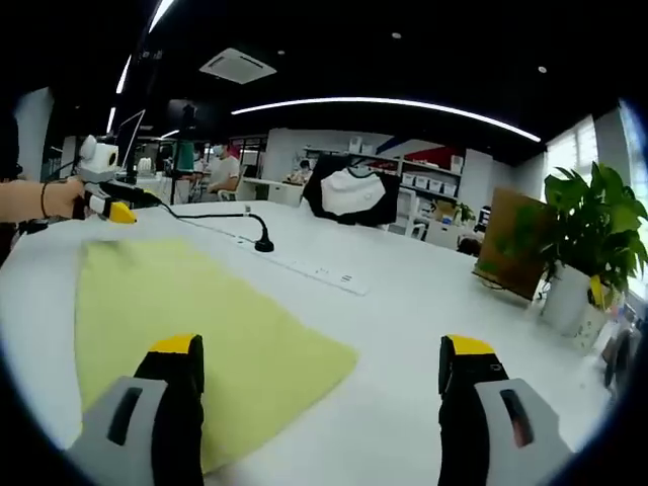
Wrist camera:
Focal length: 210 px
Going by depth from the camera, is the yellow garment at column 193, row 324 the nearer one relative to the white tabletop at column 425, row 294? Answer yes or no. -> Yes.
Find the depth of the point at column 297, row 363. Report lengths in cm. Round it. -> Roughly 15 cm.
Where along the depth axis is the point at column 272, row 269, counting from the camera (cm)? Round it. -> Roughly 33 cm.
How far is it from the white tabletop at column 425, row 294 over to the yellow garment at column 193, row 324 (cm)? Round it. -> Roughly 34 cm.
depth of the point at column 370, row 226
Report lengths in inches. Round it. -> Roughly 35 in.
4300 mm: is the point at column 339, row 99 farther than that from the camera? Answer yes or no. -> No.
